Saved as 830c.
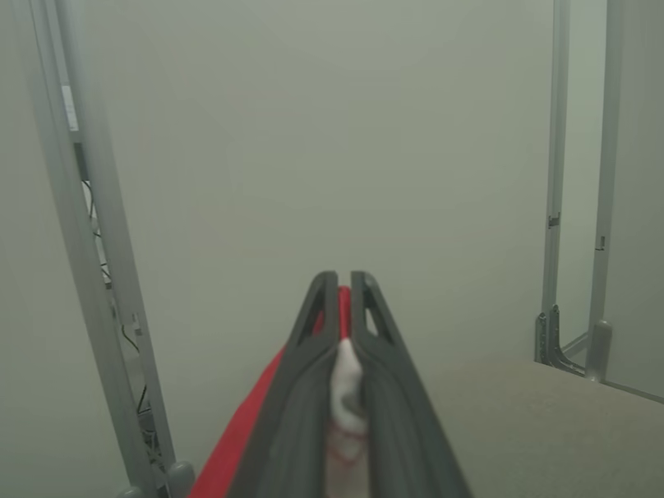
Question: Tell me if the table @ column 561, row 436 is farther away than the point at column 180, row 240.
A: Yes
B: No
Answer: B

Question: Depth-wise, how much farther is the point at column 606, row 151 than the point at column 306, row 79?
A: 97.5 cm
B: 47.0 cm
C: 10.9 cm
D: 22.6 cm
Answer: D

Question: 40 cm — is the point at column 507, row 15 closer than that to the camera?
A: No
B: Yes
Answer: A

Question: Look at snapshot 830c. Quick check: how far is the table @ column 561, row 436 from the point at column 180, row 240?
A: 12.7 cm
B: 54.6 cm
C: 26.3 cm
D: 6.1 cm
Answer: B

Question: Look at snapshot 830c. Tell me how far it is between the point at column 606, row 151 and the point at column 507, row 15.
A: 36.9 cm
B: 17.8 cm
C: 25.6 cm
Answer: A

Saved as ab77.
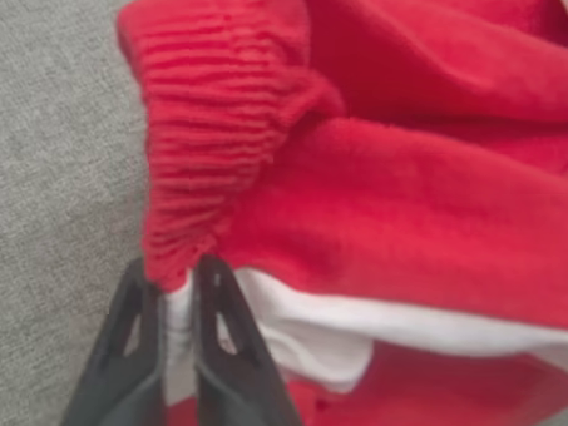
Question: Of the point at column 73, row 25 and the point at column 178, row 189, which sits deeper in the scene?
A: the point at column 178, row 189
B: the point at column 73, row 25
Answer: B

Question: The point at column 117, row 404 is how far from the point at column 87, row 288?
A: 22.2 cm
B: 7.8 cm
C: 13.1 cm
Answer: B

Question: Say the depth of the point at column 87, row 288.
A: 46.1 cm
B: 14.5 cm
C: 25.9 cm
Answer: B

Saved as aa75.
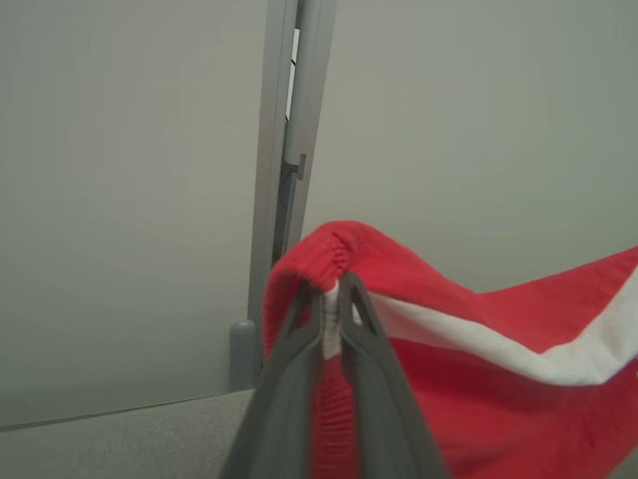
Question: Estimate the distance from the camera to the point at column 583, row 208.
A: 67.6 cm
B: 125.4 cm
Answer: A

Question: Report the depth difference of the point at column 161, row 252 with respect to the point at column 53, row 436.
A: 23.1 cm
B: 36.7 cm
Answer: A

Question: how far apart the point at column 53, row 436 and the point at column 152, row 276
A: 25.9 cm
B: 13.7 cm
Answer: A

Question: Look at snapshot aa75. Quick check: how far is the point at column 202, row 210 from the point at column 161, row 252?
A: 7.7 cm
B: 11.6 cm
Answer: A

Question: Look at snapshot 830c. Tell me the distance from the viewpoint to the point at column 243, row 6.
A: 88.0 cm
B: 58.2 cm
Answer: B

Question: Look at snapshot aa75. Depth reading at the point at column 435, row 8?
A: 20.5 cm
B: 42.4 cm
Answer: B

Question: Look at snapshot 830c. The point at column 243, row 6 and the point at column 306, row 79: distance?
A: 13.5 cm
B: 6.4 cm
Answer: A

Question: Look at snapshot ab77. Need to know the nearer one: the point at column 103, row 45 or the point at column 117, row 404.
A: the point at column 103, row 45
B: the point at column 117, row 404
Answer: B

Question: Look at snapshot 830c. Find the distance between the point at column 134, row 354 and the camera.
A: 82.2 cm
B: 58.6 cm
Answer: B

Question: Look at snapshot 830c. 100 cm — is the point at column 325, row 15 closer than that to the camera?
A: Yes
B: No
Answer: A

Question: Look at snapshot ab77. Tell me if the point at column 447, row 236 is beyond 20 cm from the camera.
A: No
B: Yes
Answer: A

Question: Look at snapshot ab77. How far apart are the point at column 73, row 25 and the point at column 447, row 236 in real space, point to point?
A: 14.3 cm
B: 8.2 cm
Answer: A

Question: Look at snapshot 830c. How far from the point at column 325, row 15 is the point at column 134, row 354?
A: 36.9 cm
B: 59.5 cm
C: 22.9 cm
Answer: B

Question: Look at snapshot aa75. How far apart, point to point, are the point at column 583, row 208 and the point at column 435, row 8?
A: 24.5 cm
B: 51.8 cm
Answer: B

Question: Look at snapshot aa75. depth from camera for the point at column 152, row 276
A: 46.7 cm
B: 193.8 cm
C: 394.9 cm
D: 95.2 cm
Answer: A

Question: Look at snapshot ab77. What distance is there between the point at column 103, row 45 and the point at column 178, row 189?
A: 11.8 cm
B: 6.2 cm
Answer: A

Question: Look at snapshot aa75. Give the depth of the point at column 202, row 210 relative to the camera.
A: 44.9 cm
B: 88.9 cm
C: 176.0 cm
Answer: A

